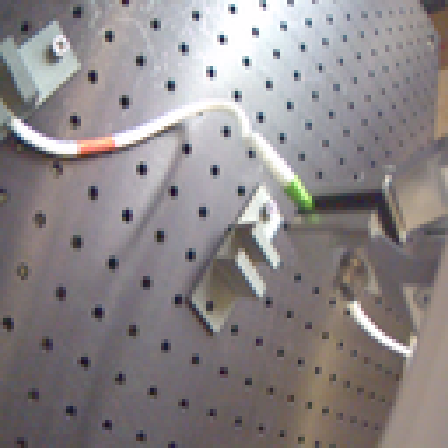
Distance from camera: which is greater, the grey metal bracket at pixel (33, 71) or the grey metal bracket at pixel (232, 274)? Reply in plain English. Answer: Of the grey metal bracket at pixel (33, 71) and the grey metal bracket at pixel (232, 274), the one farther from the camera is the grey metal bracket at pixel (232, 274).
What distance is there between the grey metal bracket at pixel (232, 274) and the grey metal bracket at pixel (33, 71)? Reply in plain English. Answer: The segment joining the grey metal bracket at pixel (232, 274) and the grey metal bracket at pixel (33, 71) has a length of 16.0 centimeters.
